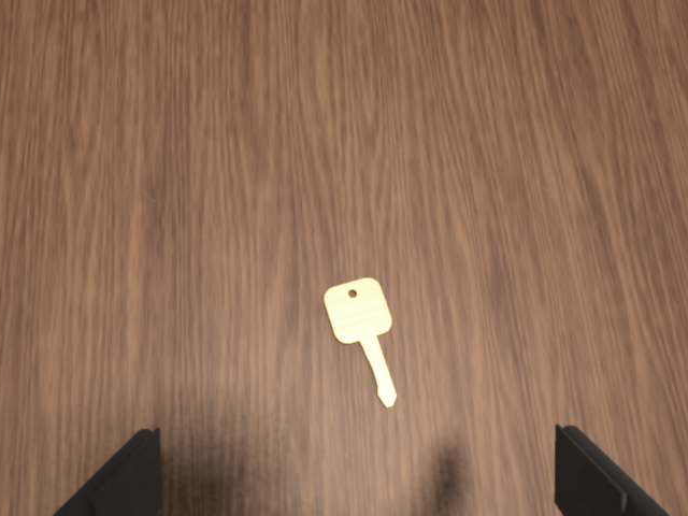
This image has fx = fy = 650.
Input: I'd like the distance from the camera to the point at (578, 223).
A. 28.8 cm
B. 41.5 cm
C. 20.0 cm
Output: A
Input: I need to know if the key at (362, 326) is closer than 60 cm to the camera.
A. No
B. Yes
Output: B
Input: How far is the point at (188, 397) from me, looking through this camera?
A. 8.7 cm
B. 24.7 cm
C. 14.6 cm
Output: B
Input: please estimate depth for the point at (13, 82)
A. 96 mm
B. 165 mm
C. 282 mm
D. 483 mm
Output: C
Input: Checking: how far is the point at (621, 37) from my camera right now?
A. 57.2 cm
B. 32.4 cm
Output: B
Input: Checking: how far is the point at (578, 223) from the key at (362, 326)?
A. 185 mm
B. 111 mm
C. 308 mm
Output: B
